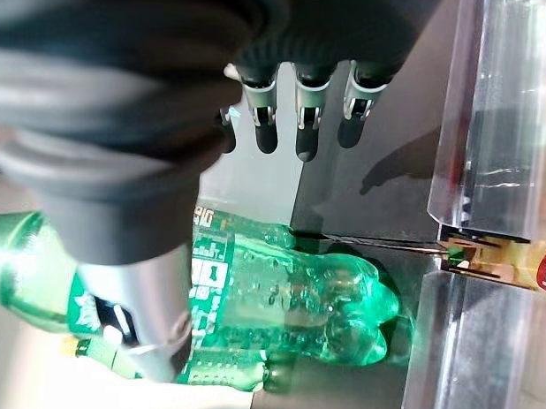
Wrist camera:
Which is further into the scene, point (276, 62) or point (451, 229)?
point (451, 229)

Can you tell me which is farther away, point (169, 290) or point (404, 186)?
point (404, 186)

Which has the lower depth value, point (436, 338) or point (289, 56)?
point (289, 56)

Is point (510, 177) less than 18 centimeters out from the lens? (Y/N)
Y

Please compute the straight-line distance between point (276, 62) and point (169, 290). Give it in cm.
7.0 centimeters

